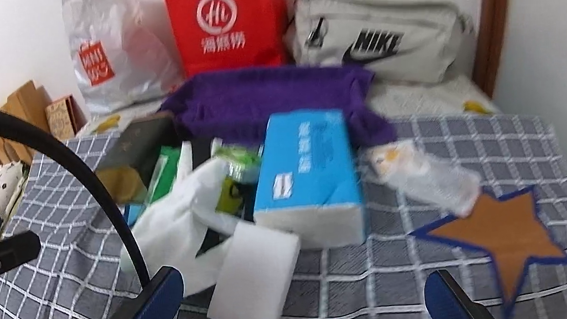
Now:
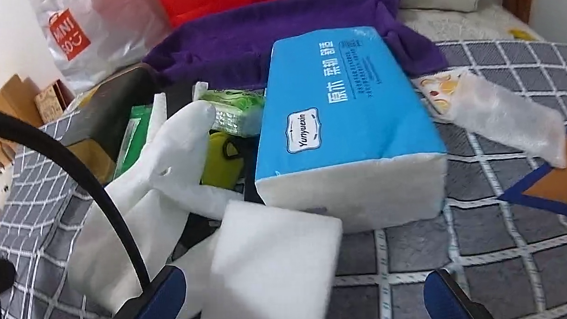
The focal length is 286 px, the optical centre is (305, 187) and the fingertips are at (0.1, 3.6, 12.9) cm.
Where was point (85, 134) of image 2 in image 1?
[127, 163]
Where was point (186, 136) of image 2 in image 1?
[212, 180]
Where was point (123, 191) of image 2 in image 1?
[168, 210]
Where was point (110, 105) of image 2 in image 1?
[146, 143]
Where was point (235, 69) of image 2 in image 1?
[239, 130]
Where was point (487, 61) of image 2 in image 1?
[431, 133]
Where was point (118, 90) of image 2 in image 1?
[151, 131]
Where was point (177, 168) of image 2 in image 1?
[205, 200]
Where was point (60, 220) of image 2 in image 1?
[91, 223]
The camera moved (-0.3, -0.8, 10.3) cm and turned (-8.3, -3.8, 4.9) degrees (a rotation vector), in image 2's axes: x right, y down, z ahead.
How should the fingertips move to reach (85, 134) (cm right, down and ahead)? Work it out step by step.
In image 1: (127, 163)
Lens distortion: too large to triangulate
Estimated depth ≈ 18.6 cm
Right of the camera ≈ -18.5 cm
Down from the camera ≈ -4.5 cm
Offset = (right, down, depth) - fingertips = (-18.5, -4.5, 18.6) - (0.1, 3.6, 12.9) = (-18.6, -8.1, 5.7) cm
Is that point where the fingertips would close? no
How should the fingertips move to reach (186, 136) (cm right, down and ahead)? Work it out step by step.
In image 1: (212, 180)
Lens distortion: small
Corrected for the turn = (212, 180) rotated by (8.3, 3.8, -4.9) degrees = (230, 146)
Parallax in x = 230 - 186 = 44 px
Pixels from centre = 230 - 305 = -75 px
Depth = (focal length · move right - pixels from centre · move ahead) / parallax = (286 · (-0.3) - (-75) · 10.3) / 44 = (-85.8 - (-772.5)) / 44 = 686.7 / 44 = 15.6 cm
Right of the camera ≈ -6.9 cm
Down from the camera ≈ -3.0 cm
Offset = (right, down, depth) - fingertips = (-6.9, -3.0, 15.6) - (0.1, 3.6, 12.9) = (-7.0, -6.6, 2.7) cm
Is that point where the fingertips would close? no
